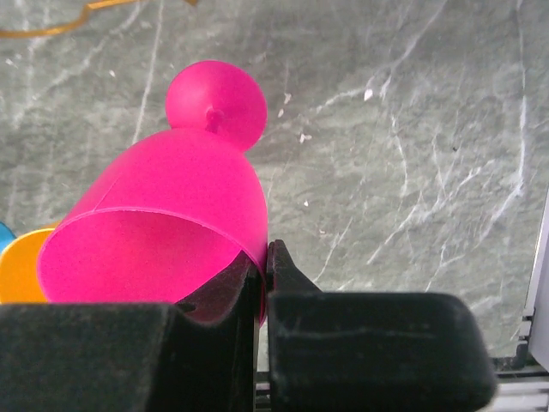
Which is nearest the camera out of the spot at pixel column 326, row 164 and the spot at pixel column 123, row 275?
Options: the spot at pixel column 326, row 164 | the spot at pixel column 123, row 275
the spot at pixel column 123, row 275
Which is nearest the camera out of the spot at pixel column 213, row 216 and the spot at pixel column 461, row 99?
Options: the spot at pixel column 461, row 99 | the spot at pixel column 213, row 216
the spot at pixel column 213, row 216
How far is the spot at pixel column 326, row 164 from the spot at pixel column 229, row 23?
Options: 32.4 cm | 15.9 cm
15.9 cm
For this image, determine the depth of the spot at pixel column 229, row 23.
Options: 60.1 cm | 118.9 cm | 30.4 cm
30.4 cm
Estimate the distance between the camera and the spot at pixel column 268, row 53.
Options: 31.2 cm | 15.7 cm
31.2 cm
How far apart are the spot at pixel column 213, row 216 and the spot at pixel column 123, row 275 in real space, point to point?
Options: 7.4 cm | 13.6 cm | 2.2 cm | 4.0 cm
7.4 cm
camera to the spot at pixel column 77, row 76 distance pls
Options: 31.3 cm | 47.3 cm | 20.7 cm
31.3 cm
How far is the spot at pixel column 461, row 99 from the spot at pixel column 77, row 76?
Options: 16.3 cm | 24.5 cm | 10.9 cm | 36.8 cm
36.8 cm
